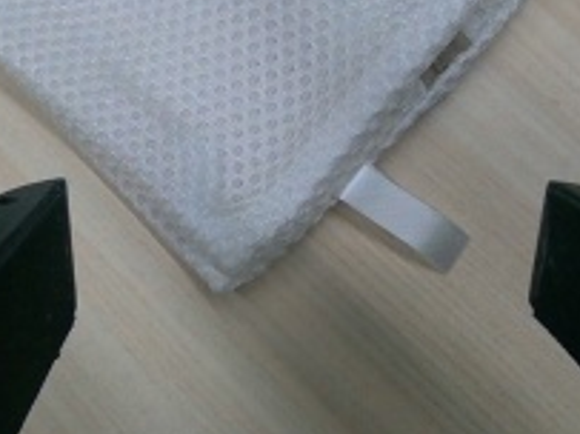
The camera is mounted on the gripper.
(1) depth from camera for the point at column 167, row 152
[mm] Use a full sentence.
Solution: The camera depth at the point at column 167, row 152 is 154 mm.
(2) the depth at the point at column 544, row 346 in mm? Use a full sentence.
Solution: Seen from the camera, the point at column 544, row 346 lies at a depth of 149 mm.
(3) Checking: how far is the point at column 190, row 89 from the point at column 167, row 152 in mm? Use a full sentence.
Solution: The vector from the point at column 190, row 89 to the point at column 167, row 152 has a length of 18 mm.
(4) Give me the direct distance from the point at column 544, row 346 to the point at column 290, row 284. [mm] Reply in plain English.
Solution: Straight-line distance, the point at column 544, row 346 to the point at column 290, row 284: 60 mm.
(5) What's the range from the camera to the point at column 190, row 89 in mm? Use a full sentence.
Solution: The distance between the lens and the point at column 190, row 89 is 158 mm.
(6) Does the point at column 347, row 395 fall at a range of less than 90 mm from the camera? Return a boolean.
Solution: False
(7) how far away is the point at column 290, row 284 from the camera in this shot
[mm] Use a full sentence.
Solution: From the viewpoint of this photo, the point at column 290, row 284 is 152 mm away.
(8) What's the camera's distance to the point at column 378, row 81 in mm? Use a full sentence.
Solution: From where the picture was taken, the point at column 378, row 81 is about 152 mm away.
